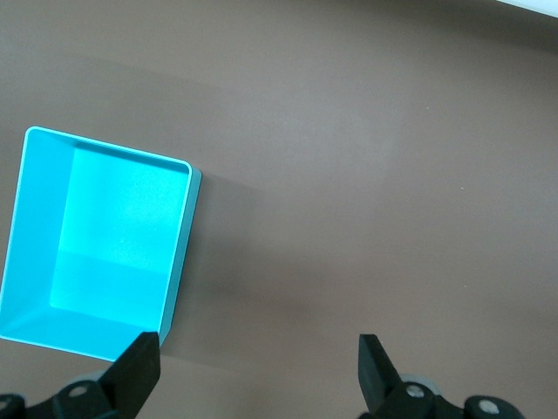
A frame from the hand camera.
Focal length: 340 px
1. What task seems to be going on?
Unclear, perhaps reaching towards an open container
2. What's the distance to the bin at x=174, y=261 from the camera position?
52.3 centimetres
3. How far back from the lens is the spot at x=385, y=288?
60.7 centimetres
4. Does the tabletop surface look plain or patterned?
Plain, with a few tiny specks
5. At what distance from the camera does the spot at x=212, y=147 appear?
58.1 centimetres
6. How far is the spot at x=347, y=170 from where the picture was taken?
58.5 centimetres
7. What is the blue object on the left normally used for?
It is normally used for holding or storing small things.
